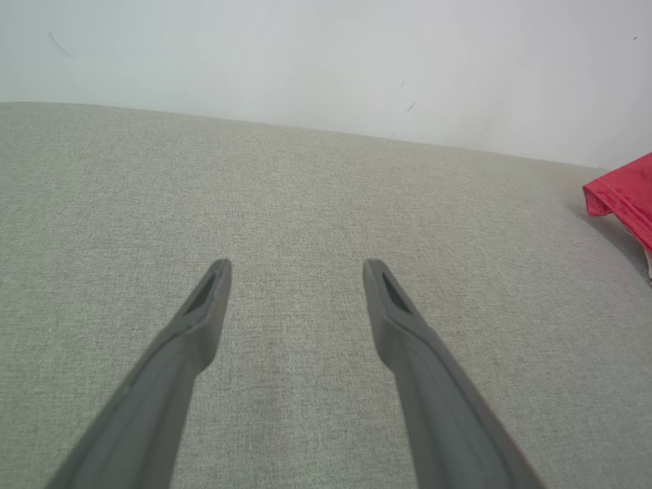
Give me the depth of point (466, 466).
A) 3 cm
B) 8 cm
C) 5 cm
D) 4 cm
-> C
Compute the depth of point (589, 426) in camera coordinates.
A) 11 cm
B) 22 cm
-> B
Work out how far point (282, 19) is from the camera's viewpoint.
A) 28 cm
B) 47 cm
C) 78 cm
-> B
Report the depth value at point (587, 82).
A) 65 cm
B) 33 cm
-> A
